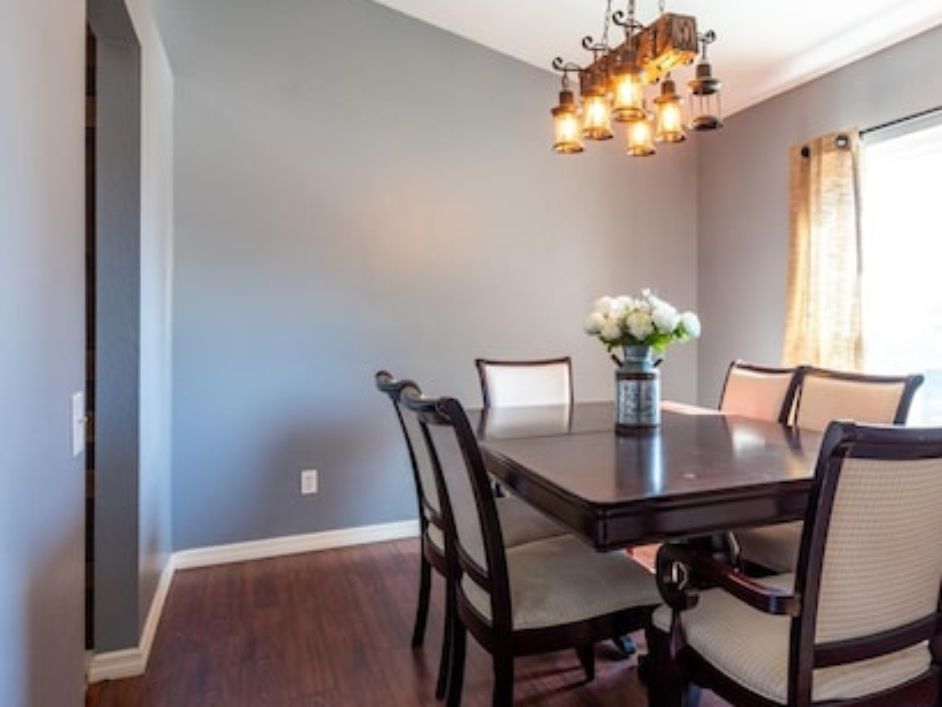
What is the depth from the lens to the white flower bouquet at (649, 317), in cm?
220.1
